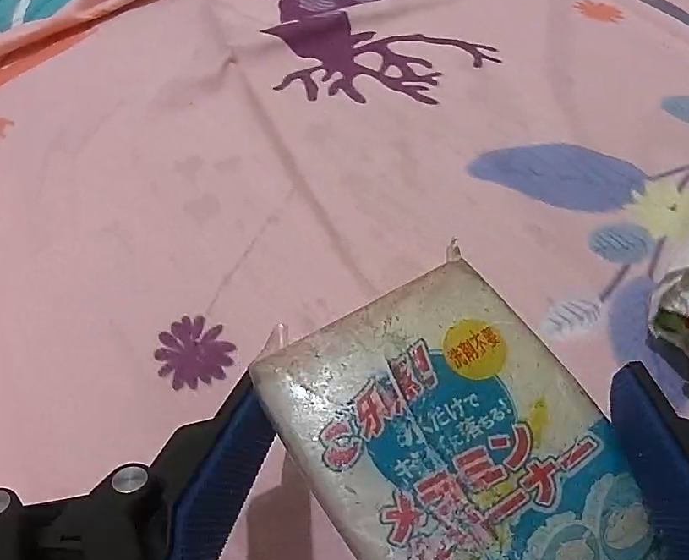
Looking at this photo, what's the depth of point (38, 51) in centimeters?
Answer: 33.8 cm
What distance separates point (258, 144) from the camera in centimeters?
Answer: 21.1 cm
Point (35, 82) to point (38, 51), how far in centimeters?
Answer: 7.1 cm
Distance from point (68, 384) to point (258, 144) in centimeters?
Answer: 12.2 cm
